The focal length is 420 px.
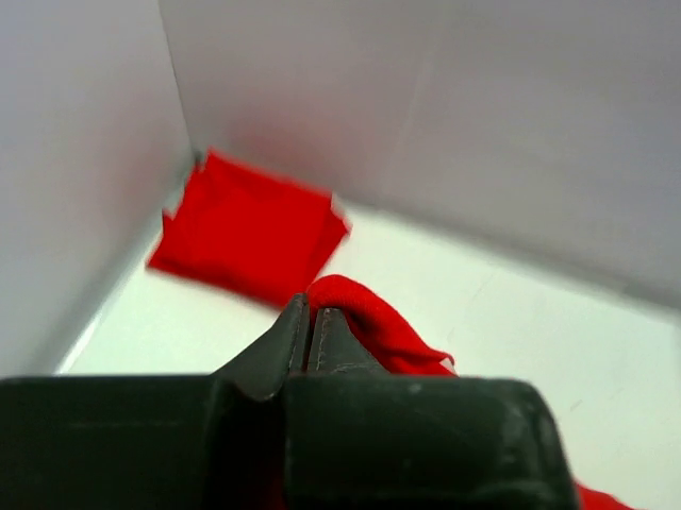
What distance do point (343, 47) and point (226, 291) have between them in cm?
37.8

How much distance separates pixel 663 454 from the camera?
55.9cm

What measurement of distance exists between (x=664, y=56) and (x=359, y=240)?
1.441 feet

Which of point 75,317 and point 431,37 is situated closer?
point 431,37

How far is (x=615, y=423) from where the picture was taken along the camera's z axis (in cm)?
57.4

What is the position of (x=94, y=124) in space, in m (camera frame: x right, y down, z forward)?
(-0.309, -0.174, 0.537)

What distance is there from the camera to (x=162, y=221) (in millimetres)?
634

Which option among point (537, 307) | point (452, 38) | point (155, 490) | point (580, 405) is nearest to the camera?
point (155, 490)

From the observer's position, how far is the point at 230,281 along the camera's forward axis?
607 mm

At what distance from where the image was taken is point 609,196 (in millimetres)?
605

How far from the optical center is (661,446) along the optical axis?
22.20 inches

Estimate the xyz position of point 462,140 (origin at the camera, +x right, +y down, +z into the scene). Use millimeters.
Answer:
(189, -172, 605)

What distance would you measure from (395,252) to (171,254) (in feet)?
1.139

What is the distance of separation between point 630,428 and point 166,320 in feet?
2.191

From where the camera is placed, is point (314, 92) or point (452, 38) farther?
point (314, 92)

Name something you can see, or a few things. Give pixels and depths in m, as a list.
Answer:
- folded t-shirt (247, 228): 0.620 m

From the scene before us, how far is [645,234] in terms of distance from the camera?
64.2 cm

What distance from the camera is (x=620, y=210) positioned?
620 mm
